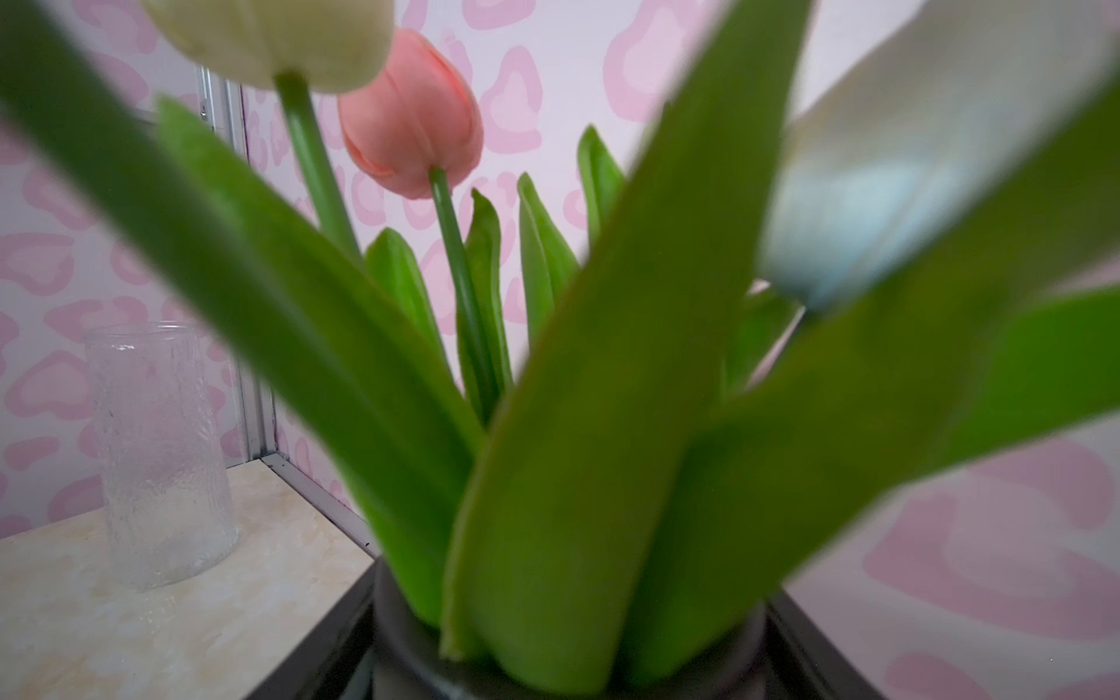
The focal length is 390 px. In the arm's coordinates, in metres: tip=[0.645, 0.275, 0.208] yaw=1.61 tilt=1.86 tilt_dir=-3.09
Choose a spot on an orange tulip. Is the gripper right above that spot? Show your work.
Orange tulip: at (410, 120)
Spot straight below the gripper: below the image
Error right in the image ≈ -0.043 m
Error up in the image ≈ 0.031 m
Image right, in the arm's axes = (cos(yaw), sin(yaw)) = (cos(1.61), sin(1.61)) = (-0.039, 0.999)
Image up, in the arm's axes = (-sin(yaw), cos(yaw)) = (-0.999, -0.039)
Move = error right × image right + error up × image up = -0.043 × (-0.039, 0.999) + 0.031 × (-0.999, -0.039) = (-0.029, -0.044) m
New position = tip + move = (0.645, 0.275) + (-0.029, -0.044) = (0.616, 0.231) m
Distance to move = √((-0.029)² + (-0.044)²) = 0.053 m
Lined up (within 0.02 m)? 0.053 ≥ 0.02, so no
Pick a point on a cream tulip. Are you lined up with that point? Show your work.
Cream tulip: at (254, 39)
Spot straight below the gripper: below the image
Error right in the image ≈ -0.057 m
Error up in the image ≈ -0.007 m (measured parallel to the ground, though from here the point appears above the landing spot)
Image right, in the arm's axes = (cos(yaw), sin(yaw)) = (cos(1.61), sin(1.61)) = (-0.039, 0.999)
Image up, in the arm's axes = (-sin(yaw), cos(yaw)) = (-0.999, -0.039)
Move = error right × image right + error up × image up = -0.057 × (-0.039, 0.999) + (-0.007) × (-0.999, -0.039) = (0.009, -0.057) m
New position = tip + move = (0.645, 0.275) + (0.009, -0.057) = (0.654, 0.218) m
Distance to move = √(0.009² + (-0.057)²) = 0.058 m
Lined up (within 0.02 m)? 0.058 ≥ 0.02, so no
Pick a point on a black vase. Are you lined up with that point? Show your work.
Black vase: at (414, 674)
Spot straight below the gripper: below the image
Error right in the image ≈ -0.021 m
Error up in the image ≈ -0.036 m (measured parallel to the ground, though from here the point appears above the landing spot)
Image right, in the arm's axes = (cos(yaw), sin(yaw)) = (cos(1.61), sin(1.61)) = (-0.039, 0.999)
Image up, in the arm's axes = (-sin(yaw), cos(yaw)) = (-0.999, -0.039)
Move = error right × image right + error up × image up = -0.021 × (-0.039, 0.999) + (-0.036) × (-0.999, -0.039) = (0.037, -0.020) m
New position = tip + move = (0.645, 0.275) + (0.037, -0.020) = (0.682, 0.255) m
Distance to move = √(0.037² + (-0.020)²) = 0.042 m
Lined up (within 0.02 m)? 0.042 ≥ 0.02, so no
